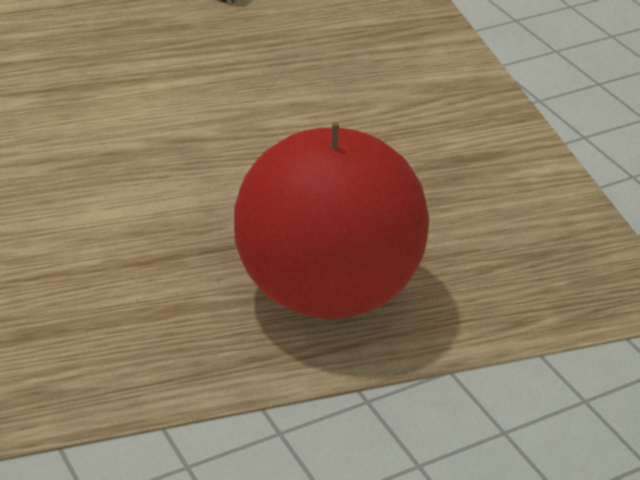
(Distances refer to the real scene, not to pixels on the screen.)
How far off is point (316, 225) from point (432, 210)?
0.370ft

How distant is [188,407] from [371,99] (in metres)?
0.220

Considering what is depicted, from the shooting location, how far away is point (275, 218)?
1.648ft

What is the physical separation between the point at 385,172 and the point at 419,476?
109mm

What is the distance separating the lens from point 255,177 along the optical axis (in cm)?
51.6

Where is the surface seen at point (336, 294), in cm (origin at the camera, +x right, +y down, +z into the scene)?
(0.6, 1.9, 50.7)

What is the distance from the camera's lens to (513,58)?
704 mm

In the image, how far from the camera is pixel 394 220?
504 millimetres

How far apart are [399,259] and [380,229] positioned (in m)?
0.015

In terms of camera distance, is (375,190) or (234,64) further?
(234,64)

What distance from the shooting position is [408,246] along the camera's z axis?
511 mm

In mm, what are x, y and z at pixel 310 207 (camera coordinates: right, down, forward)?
(-3, -11, 498)

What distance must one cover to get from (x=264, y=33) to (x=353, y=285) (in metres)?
0.244

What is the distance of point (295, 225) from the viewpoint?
0.499m

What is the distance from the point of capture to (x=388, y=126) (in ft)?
2.129

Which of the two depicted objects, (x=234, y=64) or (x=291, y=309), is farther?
(x=234, y=64)

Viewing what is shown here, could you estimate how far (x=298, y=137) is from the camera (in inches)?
20.54

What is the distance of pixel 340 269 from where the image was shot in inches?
19.70

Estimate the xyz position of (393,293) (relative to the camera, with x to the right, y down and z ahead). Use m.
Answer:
(0.027, 0.020, 0.520)

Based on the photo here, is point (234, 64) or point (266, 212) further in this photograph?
point (234, 64)

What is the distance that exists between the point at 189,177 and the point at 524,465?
0.207 metres
